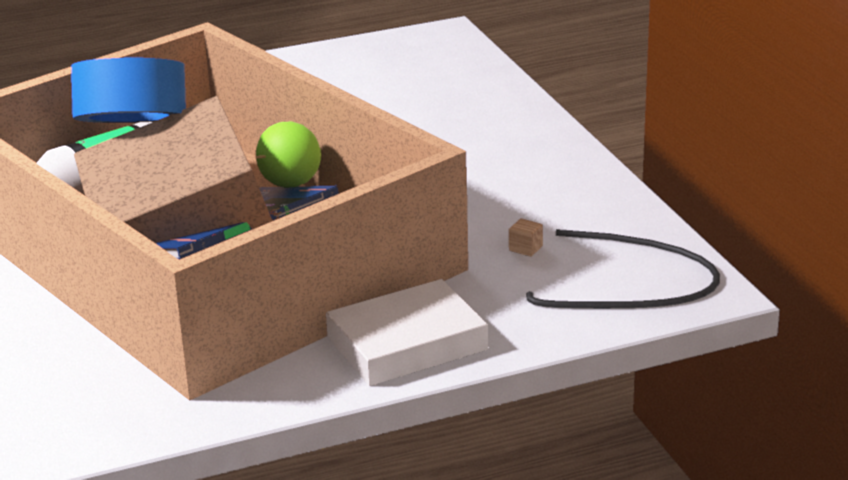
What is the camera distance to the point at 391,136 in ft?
4.98

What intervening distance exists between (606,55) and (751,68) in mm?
1642

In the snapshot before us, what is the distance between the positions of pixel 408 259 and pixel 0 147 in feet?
1.23

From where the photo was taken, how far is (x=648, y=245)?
1546mm

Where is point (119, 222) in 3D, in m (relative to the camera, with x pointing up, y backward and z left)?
(0.014, -1.369, 0.247)

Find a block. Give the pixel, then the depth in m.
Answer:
(525, 237), 1.530 m

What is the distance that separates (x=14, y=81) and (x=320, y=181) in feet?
6.74

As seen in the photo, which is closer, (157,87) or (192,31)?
(157,87)

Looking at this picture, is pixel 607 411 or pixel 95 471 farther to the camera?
pixel 607 411

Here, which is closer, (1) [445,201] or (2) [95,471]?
(2) [95,471]

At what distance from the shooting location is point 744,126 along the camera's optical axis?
1.97m

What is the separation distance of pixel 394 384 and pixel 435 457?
1022 millimetres

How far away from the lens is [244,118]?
1.71 m

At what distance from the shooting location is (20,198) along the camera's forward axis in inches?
58.42

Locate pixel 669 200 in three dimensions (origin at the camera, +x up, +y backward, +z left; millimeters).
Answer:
(51, -2198, -320)

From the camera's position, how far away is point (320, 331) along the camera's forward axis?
1.43m

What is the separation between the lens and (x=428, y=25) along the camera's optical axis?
6.612 ft

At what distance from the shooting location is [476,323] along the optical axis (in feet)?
4.58
